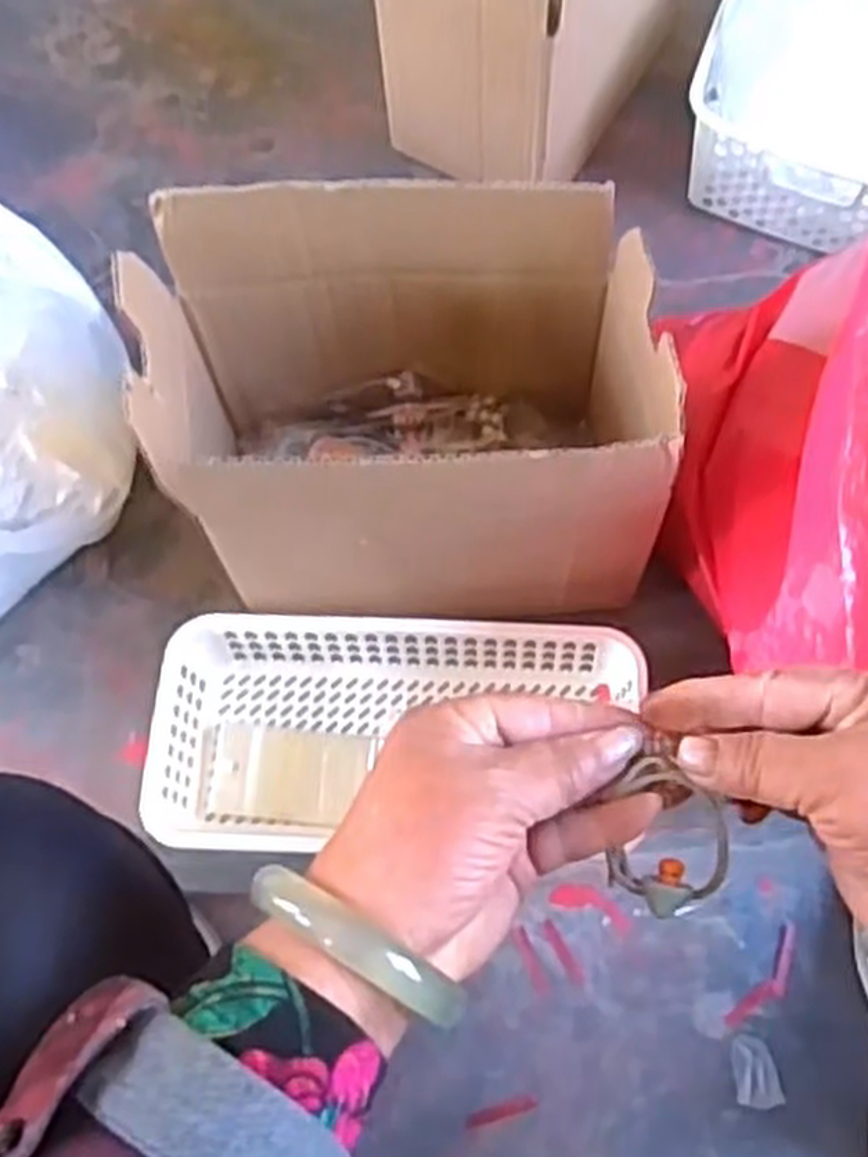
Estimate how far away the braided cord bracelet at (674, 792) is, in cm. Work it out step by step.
Opposite edges: (658, 735), (658, 917)
Physical size ≈ 6.2 cm
Apparent size = 917 - 735 = 182 px
Focal length ≈ 1100 px
Depth = focal length * physical size / apparent size = 1100 * 6.2 / 182 = 37.5 cm
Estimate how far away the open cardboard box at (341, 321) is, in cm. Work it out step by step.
Opposite edges: (124, 396), (683, 396)
Physical size ≈ 29.3 cm
Apparent size = 683 - 124 = 559 px
Depth = focal length * physical size / apparent size = 1100 * 29.3 / 559 = 57.7 cm
